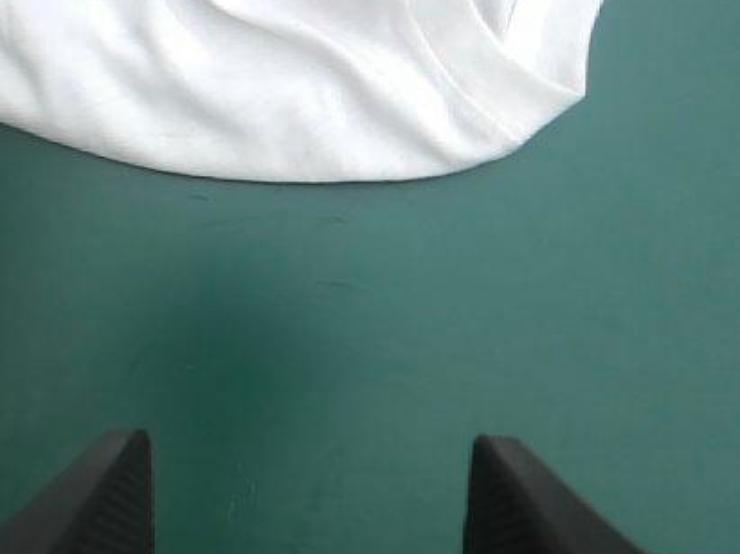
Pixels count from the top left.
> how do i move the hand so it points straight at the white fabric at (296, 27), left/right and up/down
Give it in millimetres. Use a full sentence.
The in-plane displacement between the gripper axis and the white fabric at (296, 27) amounts to 3 mm to the left and 43 mm up.
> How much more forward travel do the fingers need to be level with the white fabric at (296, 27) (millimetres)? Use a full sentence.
Moving straight along its axis, the tool tip reaches the level of the white fabric at (296, 27) after 190 mm.
